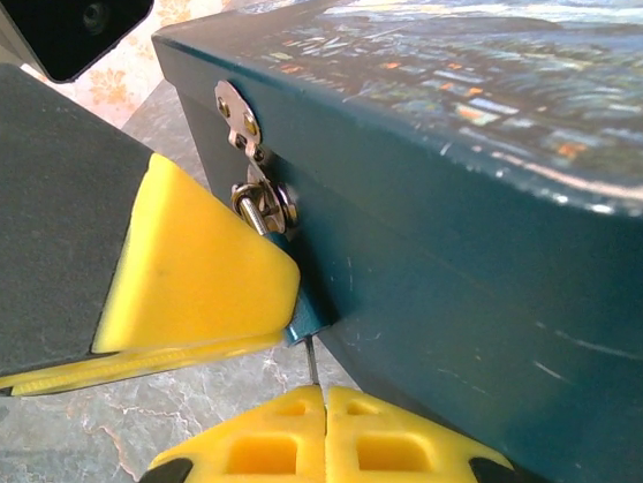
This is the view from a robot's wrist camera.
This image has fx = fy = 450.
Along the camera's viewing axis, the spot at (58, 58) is 12.6 centimetres out.
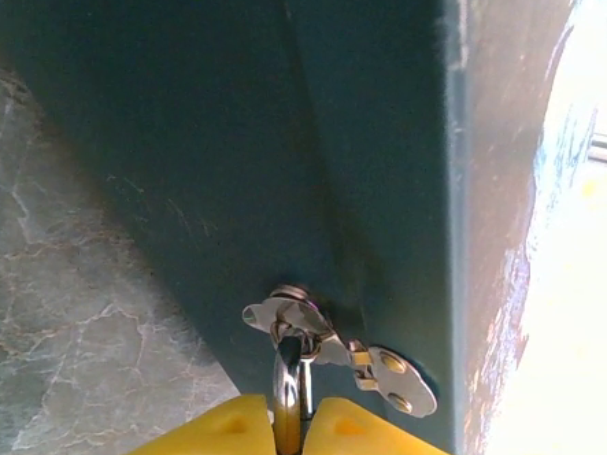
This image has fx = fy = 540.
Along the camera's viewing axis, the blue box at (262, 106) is 6.2 centimetres out.
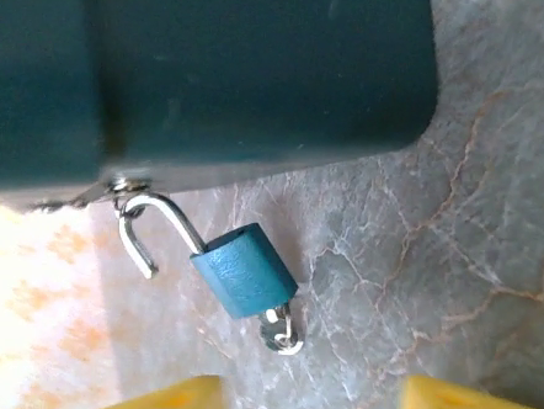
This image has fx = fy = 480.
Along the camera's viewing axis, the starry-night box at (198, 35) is 6.7 centimetres out.
